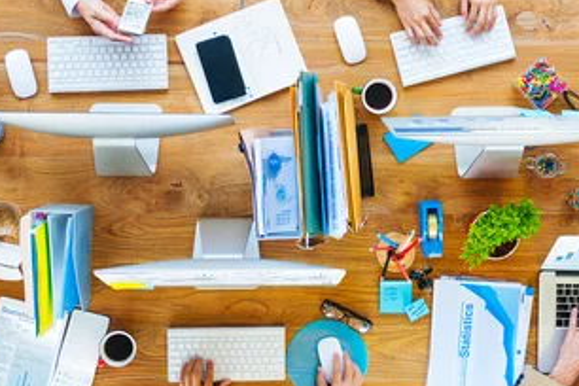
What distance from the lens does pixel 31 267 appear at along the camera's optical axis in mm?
1615

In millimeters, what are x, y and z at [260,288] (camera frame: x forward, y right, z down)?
(1974, -71, 233)

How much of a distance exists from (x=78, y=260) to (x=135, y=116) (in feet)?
1.45

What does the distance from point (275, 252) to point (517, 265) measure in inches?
23.4

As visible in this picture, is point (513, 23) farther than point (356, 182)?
Yes

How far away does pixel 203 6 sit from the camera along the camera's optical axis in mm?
2008

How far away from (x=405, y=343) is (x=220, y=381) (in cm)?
46

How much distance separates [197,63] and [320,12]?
33 centimetres

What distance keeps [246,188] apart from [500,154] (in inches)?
24.2

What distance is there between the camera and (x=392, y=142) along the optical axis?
1973mm

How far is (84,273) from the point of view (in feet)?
6.33

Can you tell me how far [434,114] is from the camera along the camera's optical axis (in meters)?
1.98

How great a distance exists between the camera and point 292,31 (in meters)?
1.99

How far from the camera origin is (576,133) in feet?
5.20

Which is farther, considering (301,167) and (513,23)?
(513,23)

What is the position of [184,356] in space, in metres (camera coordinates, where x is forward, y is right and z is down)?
(1.98, -0.25, 0.40)

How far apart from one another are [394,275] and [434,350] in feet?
0.69

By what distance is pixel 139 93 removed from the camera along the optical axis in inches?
78.9

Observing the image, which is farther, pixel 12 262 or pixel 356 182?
pixel 12 262

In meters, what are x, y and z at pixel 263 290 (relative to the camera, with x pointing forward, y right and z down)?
(1.98, -0.06, 0.24)

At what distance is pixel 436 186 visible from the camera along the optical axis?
1.97 m
